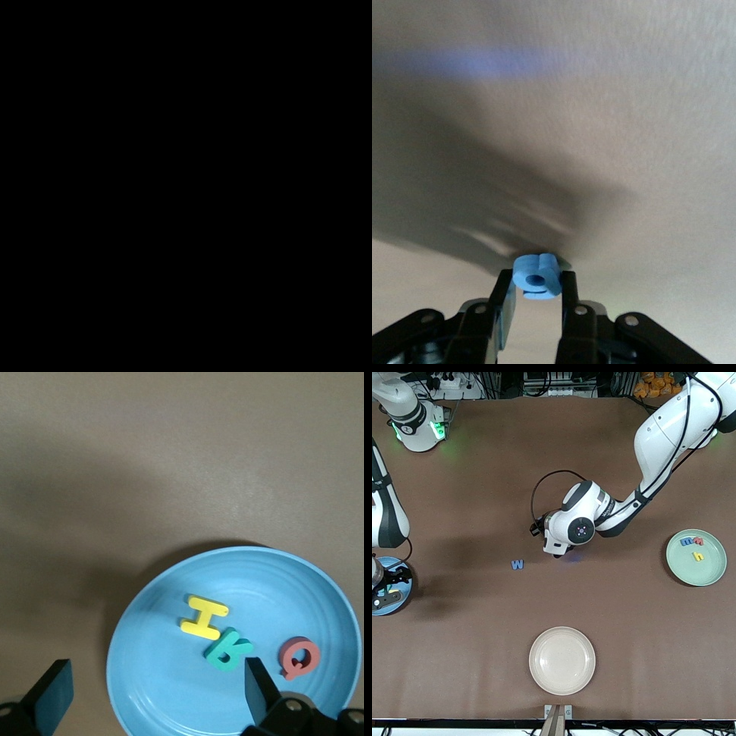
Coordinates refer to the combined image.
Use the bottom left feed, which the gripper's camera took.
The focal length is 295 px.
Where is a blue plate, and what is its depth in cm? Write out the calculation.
Pixel: (162, 676)
Opposite edges: (111, 641), (361, 641)
Size in the image = 361 − 111 = 250 px
Actual size ≈ 18.8 cm
Distance = focal length × actual size / size in the image = 295 × 18.8 / 250 = 22.2 cm
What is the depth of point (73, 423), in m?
0.200
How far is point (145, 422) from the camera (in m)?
0.204
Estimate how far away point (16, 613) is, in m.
0.223
